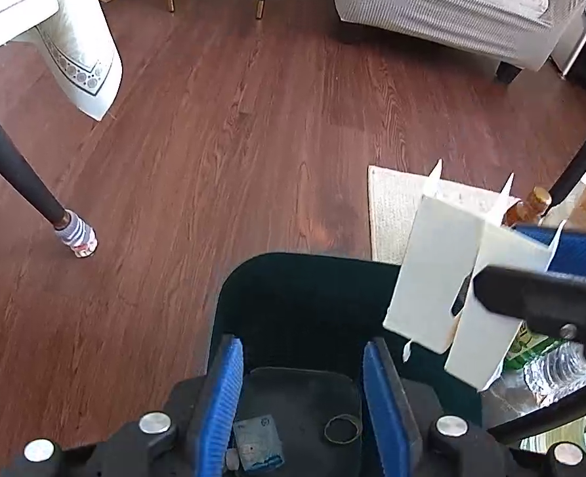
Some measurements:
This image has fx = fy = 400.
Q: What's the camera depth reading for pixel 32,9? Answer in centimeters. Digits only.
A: 23.4
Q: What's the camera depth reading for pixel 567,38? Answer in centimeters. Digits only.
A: 126.5
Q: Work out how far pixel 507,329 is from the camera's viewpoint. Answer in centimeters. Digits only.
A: 12.8
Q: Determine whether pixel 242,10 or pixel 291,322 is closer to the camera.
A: pixel 291,322
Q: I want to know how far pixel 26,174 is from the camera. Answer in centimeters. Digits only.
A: 43.8
